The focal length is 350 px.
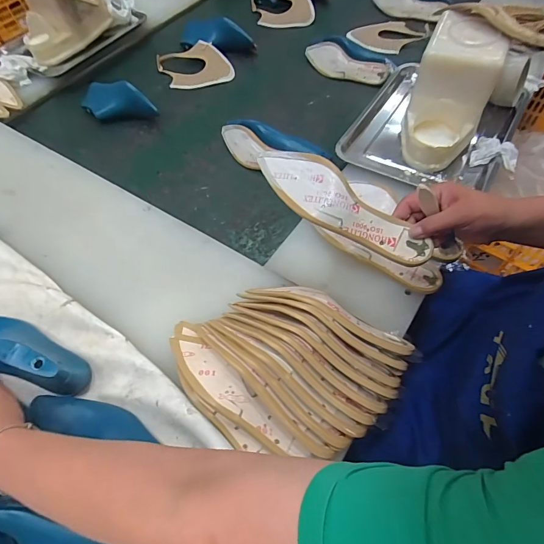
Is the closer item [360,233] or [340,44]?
[360,233]

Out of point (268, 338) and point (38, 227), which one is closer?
point (268, 338)

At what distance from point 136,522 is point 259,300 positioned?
0.316m

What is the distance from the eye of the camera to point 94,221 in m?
0.675

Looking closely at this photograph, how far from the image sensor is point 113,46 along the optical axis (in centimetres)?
111.7

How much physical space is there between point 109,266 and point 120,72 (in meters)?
0.750

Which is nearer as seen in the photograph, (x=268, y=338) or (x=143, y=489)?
(x=143, y=489)

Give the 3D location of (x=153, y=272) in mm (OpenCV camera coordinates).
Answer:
(-204, 1, 604)

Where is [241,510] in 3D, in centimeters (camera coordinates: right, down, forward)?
(-1.9, 14.5, 21.3)

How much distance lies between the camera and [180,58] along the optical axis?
106.8 centimetres

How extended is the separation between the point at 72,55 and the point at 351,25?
86.4cm

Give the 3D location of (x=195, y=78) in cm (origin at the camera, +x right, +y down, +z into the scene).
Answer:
(-22.3, -56.3, 101.7)

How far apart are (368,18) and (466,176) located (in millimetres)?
793

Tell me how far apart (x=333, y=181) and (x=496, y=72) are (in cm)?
40.7

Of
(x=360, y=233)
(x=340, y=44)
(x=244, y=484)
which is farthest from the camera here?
(x=340, y=44)

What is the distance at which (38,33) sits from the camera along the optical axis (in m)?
1.045

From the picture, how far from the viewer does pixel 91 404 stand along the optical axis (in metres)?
0.469

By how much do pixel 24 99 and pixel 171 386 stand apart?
3.189ft

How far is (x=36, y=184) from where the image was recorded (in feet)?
2.449

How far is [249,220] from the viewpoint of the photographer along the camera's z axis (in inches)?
28.19

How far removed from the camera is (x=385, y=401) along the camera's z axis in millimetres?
430

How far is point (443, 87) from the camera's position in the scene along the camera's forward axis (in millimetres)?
625

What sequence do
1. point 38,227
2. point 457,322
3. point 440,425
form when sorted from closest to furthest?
point 440,425
point 457,322
point 38,227
